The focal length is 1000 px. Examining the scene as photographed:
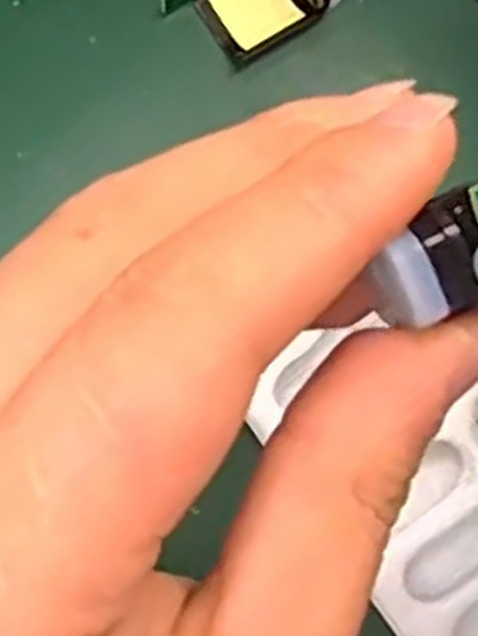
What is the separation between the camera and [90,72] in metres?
0.336

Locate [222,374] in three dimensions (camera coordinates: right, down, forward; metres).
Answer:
(-0.002, 0.006, 0.105)

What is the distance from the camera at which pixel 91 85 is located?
336 mm

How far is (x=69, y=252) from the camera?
0.119 m

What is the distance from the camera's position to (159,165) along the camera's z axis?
12.8 cm

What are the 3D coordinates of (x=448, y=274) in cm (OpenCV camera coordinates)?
(2.5, -0.5, 12.1)

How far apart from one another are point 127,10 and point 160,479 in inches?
10.67

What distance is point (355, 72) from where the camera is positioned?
0.345 meters

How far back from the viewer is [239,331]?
10.6cm

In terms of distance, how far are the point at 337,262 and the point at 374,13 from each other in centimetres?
25.9

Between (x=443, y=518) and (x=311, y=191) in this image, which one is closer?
(x=311, y=191)

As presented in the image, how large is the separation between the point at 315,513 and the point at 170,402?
0.033 meters

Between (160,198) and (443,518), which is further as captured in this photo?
(443,518)

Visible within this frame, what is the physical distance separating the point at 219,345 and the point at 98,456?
18mm

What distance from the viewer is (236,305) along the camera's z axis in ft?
0.351

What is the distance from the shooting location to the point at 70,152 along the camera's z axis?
1.097 feet

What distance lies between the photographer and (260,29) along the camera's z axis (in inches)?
13.45

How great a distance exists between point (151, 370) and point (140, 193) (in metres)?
0.033

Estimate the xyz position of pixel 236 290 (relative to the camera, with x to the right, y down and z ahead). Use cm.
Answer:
(0.0, -0.3, 10.7)
